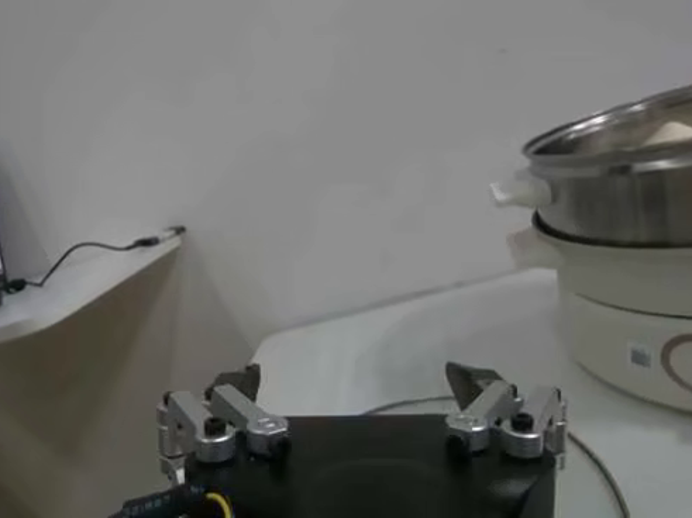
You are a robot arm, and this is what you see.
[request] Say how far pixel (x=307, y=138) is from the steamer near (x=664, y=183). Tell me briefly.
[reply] Close to 501 mm.
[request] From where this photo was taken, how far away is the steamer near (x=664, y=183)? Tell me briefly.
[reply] Depth: 310 mm.
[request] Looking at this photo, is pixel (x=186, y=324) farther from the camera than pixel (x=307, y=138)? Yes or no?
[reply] yes
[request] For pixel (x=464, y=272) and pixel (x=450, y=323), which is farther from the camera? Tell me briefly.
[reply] Pixel (x=464, y=272) lies farther out.
